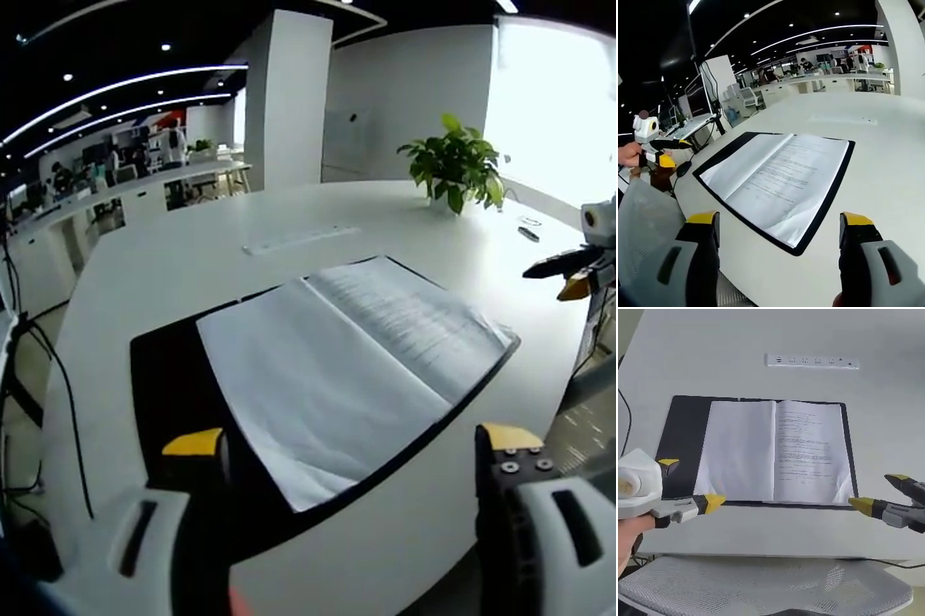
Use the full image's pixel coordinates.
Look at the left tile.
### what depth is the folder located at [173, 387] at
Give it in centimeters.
27.8 centimeters.

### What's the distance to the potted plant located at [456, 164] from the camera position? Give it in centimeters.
69.1 centimeters.

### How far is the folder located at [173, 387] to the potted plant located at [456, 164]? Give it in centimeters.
93.4 centimeters.

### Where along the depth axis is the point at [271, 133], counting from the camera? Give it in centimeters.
236.8 centimeters.

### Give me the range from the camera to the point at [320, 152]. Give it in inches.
109.8 inches.

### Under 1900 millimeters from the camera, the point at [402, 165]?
Nope.

